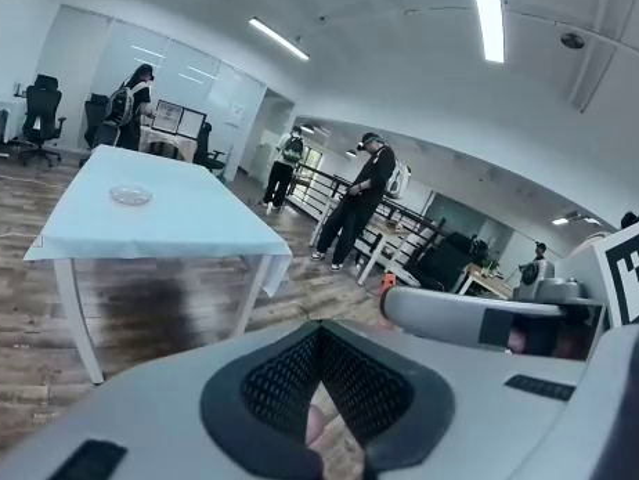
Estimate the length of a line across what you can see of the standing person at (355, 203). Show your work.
True size ~ 157.6 cm
Edge pixels: (332, 258), (383, 141)
Apparent size = sqrt((383 - 332)**2 + (258 - 141)**2) = 128 px
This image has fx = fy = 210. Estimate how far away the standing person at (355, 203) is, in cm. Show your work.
Depth = focal length * true size / apparent size = 210 * 157.6 / 128 = 258.6 cm
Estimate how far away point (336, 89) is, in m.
4.31
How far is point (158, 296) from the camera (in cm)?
116.4
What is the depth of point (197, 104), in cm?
352.1
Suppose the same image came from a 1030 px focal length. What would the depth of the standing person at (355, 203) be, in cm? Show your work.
Depth = focal length * true size / apparent size = 1030 * 157.6 / 128 = 1268.2 cm
